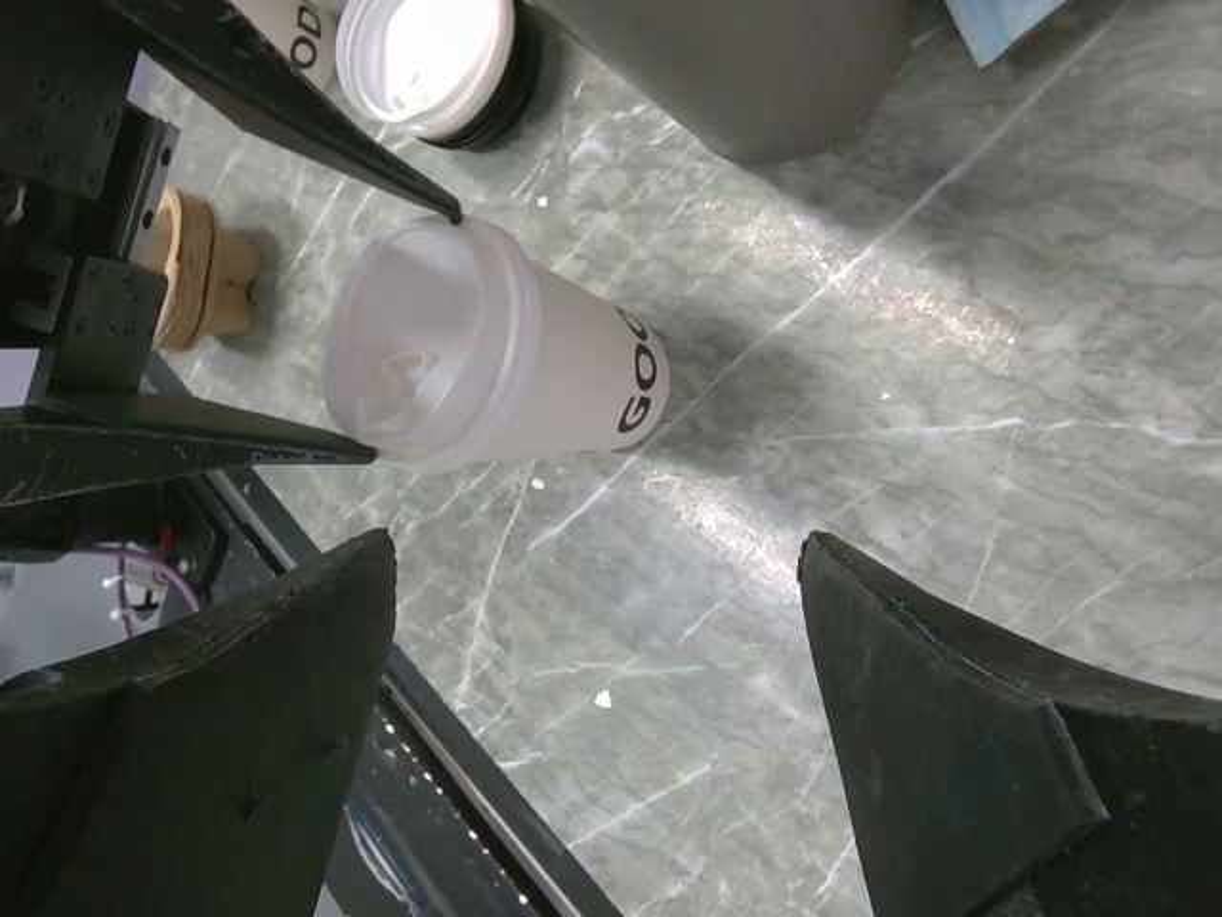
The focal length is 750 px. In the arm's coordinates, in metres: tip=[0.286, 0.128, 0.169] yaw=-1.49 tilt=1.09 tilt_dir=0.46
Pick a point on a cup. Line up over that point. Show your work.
Cup: at (480, 344)
Spot straight below the gripper: (864, 538)
Gap right in the image ≈ -0.073 m
Gap up in the image ≈ 0.058 m
Image right, in the arm's axes = (cos(yaw), sin(yaw)) = (cos(-1.49), sin(-1.49)) = (0.081, -0.997)
Image up, in the arm's axes = (-sin(yaw), cos(yaw)) = (0.997, 0.081)
Move = gap right × image right + gap up × image up = -0.073 × (0.081, -0.997) + 0.058 × (0.997, 0.081) = (0.052, 0.077) m
Goal = tip + move = (0.286, 0.128) + (0.052, 0.077) = (0.338, 0.205) m
Distance to move = √(0.052² + 0.077²) = 0.093 m
Lined up before the move (within 0.02 m)? 0.093 ≥ 0.02, so no
